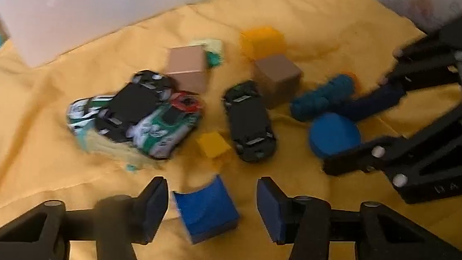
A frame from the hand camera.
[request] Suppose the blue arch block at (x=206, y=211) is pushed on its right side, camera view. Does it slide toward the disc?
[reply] no
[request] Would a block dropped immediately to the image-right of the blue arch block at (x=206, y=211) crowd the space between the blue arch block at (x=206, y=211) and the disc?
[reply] yes
